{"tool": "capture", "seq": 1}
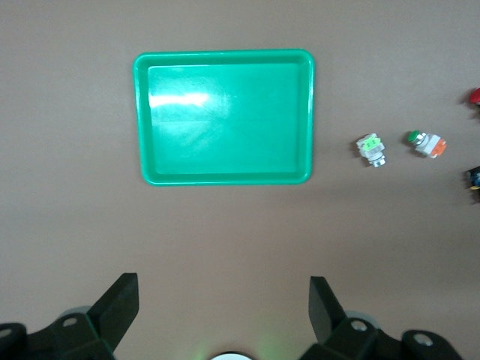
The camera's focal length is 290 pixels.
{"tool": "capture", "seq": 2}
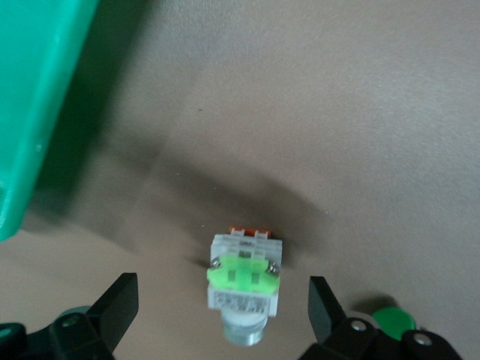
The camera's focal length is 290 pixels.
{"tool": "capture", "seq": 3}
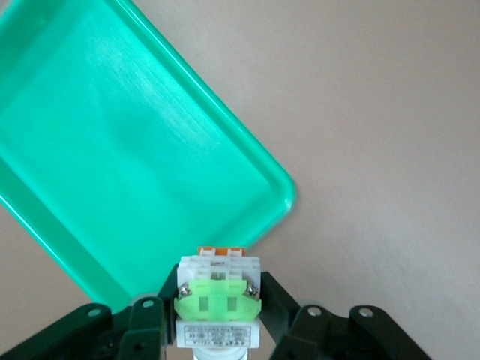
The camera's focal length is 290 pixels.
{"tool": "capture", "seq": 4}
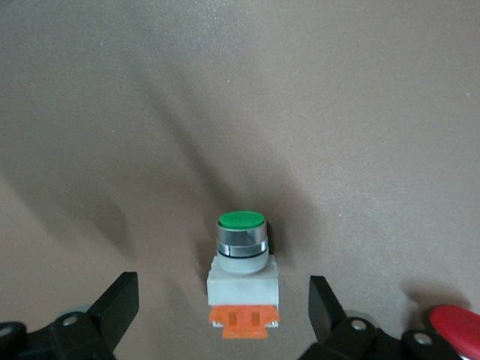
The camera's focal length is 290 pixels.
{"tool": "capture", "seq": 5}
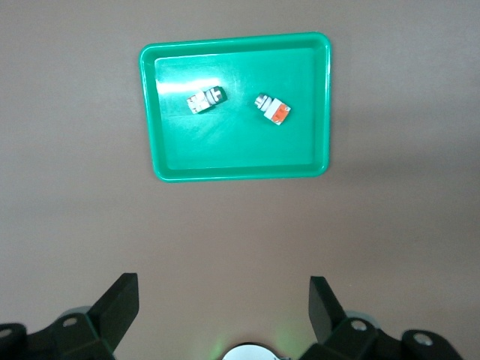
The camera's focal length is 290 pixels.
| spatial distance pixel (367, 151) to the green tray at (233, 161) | 0.26 metres |
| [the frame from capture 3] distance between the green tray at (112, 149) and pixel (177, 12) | 0.16 metres |
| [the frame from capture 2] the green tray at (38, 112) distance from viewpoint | 0.12 metres |
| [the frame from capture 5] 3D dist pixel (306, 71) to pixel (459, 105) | 0.29 metres |
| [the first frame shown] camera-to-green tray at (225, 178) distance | 0.59 metres |
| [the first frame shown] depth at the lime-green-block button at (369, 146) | 0.56 metres |
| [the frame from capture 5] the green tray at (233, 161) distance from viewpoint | 0.58 metres |
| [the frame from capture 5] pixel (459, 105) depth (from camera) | 0.53 metres |
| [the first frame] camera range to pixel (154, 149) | 0.59 metres |
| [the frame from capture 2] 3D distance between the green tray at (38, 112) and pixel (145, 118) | 0.05 metres |
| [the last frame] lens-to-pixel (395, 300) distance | 0.65 metres |
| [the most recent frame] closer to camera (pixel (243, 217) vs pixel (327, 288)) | pixel (327, 288) |
